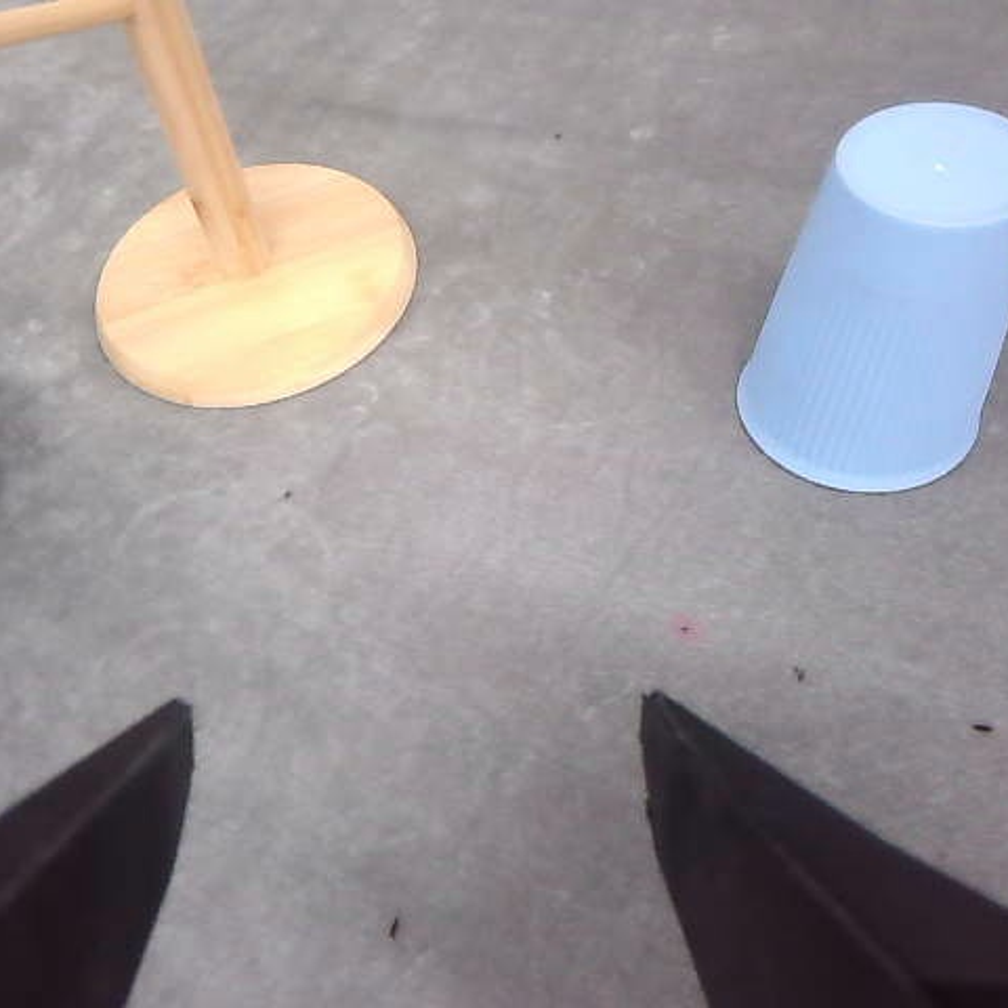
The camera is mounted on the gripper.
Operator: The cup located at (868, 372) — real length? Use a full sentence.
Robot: At full length, the cup located at (868, 372) measures close to 12.6 centimeters.
